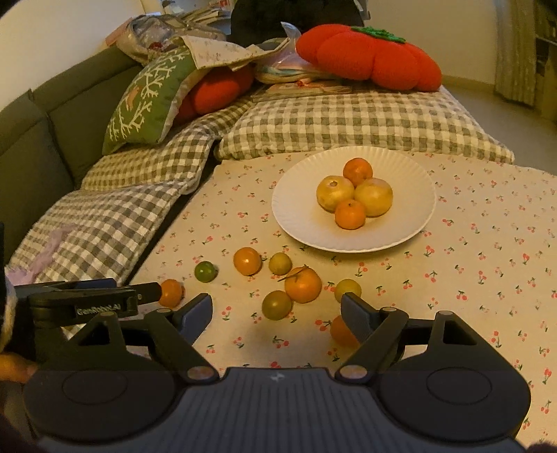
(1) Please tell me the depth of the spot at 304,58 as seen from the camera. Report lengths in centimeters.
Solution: 50.4 cm
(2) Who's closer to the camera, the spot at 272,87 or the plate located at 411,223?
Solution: the plate located at 411,223
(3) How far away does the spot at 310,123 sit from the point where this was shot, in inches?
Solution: 17.8 in
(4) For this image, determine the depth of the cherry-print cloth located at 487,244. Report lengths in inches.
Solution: 9.9 in
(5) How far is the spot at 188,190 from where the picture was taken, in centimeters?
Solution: 46.1 cm
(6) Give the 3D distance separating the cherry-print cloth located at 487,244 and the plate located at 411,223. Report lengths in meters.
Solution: 0.124 m
